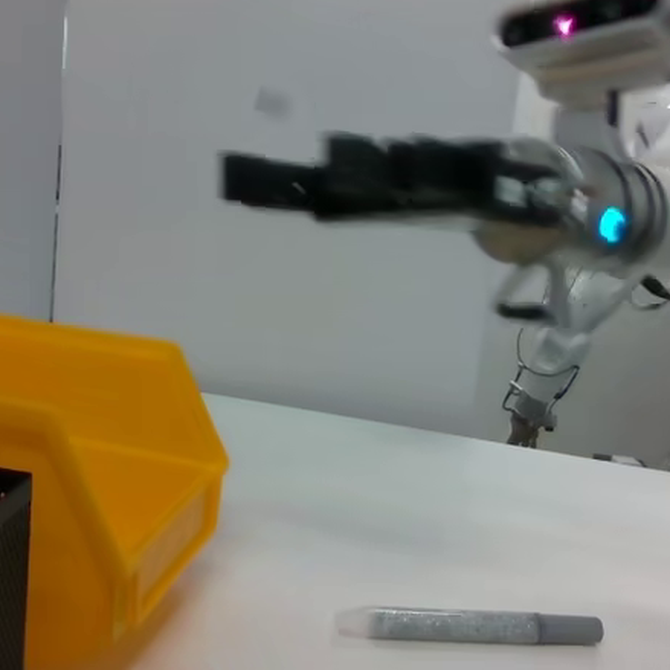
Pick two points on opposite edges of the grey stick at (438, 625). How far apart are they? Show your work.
True size ~ 12.9 cm
Edge pixels: (336, 622), (603, 631)
Apparent size = sqrt((603 - 336)**2 + (631 - 622)**2) = 267 px
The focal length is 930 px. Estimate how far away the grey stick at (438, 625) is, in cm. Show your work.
Distance from the camera = focal length * true size / apparent size = 930 * 12.9 / 267 = 44.9 cm
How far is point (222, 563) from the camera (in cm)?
51.3
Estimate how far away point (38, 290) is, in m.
0.882
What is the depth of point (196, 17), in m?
0.833
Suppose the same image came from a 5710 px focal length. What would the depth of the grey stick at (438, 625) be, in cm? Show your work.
Distance from the camera = focal length * true size / apparent size = 5710 * 12.9 / 267 = 275.9 cm
